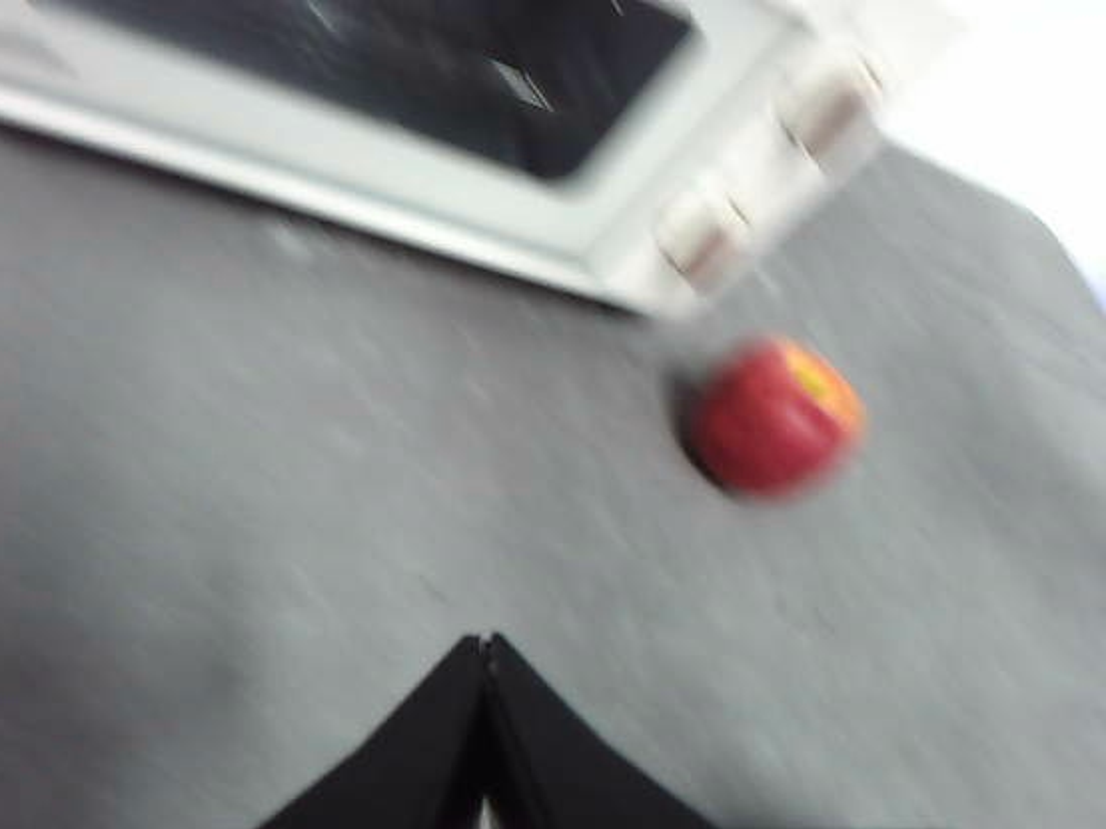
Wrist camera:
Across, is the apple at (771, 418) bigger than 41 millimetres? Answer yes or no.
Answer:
yes
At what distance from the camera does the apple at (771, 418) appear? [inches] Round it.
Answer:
The depth is 16 inches.
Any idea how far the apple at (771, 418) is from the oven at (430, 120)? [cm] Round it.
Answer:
Around 20 centimetres, point to point.
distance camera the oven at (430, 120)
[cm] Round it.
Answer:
Roughly 35 centimetres.
